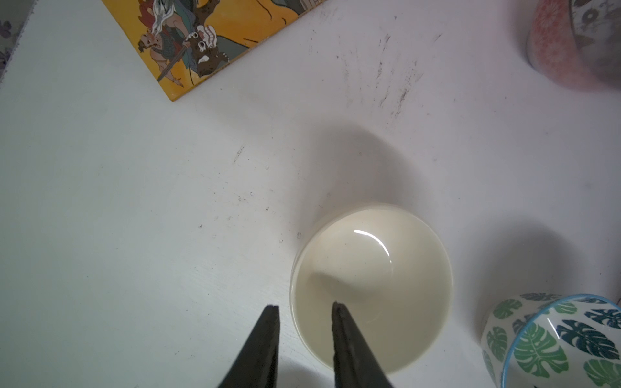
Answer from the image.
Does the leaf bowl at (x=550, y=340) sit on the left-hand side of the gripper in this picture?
Nope.

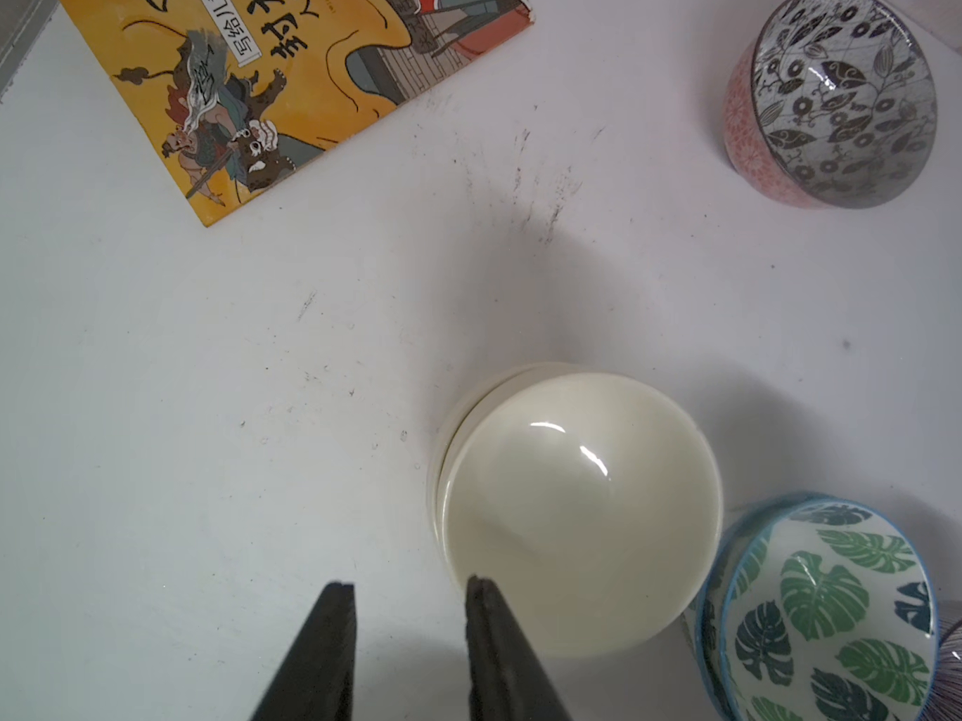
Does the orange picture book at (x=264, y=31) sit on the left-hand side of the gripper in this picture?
Yep.

